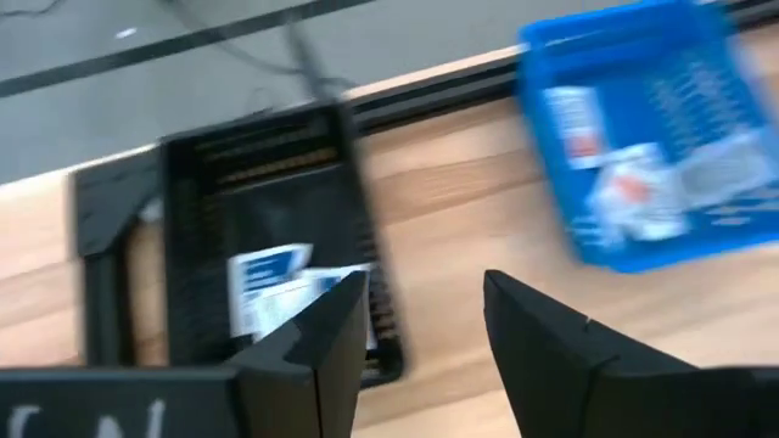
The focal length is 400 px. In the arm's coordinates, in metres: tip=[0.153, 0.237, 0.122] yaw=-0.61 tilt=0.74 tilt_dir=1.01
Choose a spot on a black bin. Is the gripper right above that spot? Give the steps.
Black bin: pixel (263, 237)
Going straight down, the gripper lands at: (421, 339)
Gap right in the picture ≈ -0.099 m
Gap up in the picture ≈ 0.063 m
Picture right, in the arm's axes = (cos(yaw), sin(yaw)) = (cos(-0.61), sin(-0.61)) = (0.820, -0.573)
Picture up, in the arm's axes = (-sin(yaw), cos(yaw)) = (0.573, 0.820)
Move = gap right · picture right + gap up · picture up = -0.099 · (0.820, -0.573) + 0.063 · (0.573, 0.820) = (-0.045, 0.108) m
Target = tip + move = (0.153, 0.237) + (-0.045, 0.108) = (0.108, 0.345) m
Length of the move = √((-0.045)² + 0.108²) = 0.117 m
Lined up (within 0.02 m)? 0.117 ≥ 0.02, so no
